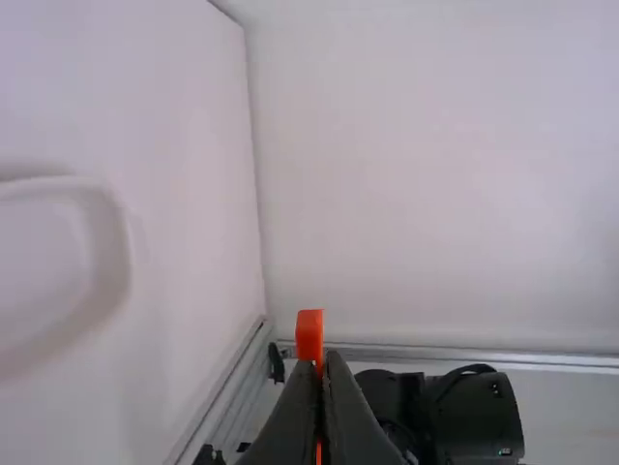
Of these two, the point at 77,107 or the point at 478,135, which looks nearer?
the point at 77,107

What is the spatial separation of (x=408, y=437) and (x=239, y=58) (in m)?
0.792

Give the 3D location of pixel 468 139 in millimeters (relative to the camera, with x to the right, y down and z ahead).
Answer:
(333, -212, 830)

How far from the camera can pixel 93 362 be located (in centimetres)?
38.8

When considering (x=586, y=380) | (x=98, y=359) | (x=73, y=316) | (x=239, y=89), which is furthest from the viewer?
(x=586, y=380)

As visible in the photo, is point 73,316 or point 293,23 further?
point 293,23

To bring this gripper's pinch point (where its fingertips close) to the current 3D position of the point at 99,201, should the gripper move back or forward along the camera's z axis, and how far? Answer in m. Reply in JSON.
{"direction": "forward", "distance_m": 0.265}

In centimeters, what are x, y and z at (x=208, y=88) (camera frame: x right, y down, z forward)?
(-19.1, -25.8, 65.7)

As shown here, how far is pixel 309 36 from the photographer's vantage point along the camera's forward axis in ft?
2.704

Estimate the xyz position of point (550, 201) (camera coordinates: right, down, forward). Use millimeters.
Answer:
(521, -79, 837)

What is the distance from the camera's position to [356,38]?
811mm

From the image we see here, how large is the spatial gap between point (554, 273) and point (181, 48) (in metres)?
0.898

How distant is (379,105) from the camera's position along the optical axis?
2.754ft

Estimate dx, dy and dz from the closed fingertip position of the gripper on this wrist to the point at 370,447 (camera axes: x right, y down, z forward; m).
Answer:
(0.007, -0.004, -0.040)

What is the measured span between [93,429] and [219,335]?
31.9 cm

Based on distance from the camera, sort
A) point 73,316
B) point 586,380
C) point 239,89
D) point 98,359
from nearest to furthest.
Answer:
point 73,316 < point 98,359 < point 239,89 < point 586,380

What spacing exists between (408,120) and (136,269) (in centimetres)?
64.1

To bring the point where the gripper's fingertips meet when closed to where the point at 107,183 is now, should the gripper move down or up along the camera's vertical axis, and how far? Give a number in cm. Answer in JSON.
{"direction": "up", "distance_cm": 9.2}

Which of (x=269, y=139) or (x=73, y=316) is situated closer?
(x=73, y=316)

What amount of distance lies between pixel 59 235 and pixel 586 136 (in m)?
0.951

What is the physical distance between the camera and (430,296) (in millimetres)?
931

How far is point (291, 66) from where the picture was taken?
0.848 meters

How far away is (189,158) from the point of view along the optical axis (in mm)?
592

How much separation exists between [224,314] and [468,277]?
1.880ft

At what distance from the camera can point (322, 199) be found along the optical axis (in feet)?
2.988

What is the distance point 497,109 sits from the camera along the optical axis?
80.7 centimetres

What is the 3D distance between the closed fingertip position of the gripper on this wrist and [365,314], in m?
0.896
